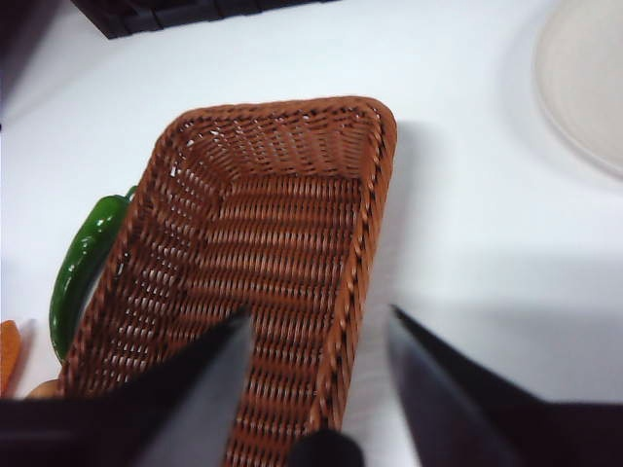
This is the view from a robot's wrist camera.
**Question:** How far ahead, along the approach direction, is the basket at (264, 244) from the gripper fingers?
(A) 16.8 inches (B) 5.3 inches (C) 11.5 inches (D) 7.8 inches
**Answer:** D

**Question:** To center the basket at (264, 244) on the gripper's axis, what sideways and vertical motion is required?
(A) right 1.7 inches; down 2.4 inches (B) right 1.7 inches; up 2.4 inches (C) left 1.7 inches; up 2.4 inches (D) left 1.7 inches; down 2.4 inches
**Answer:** D

